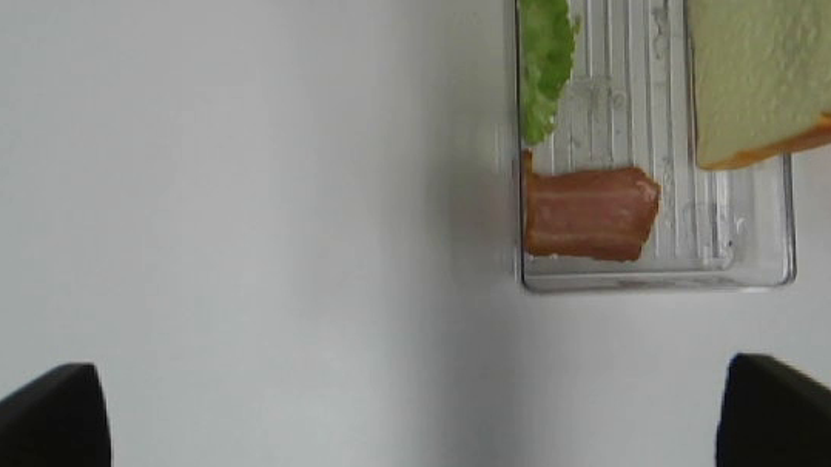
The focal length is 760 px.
Q1. Please say if the bread is on the left or right of the tool.
A1. right

Q2. Tell me which way, left or right, the TCP should go for the lettuce.
A2. right

Q3. In the tool frame, what's the up/down move from the current aim to the lettuce? In cm, please.
A3. up by 1.9 cm

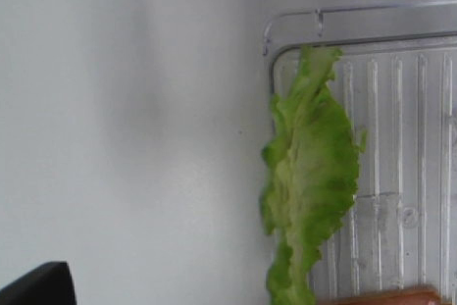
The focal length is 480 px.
Q4. Please say if the lettuce is on the left or right of the tool.
A4. right

Q5. In the tool frame, what's the up/down move from the current aim to the lettuce? In cm, please.
A5. up by 0.2 cm

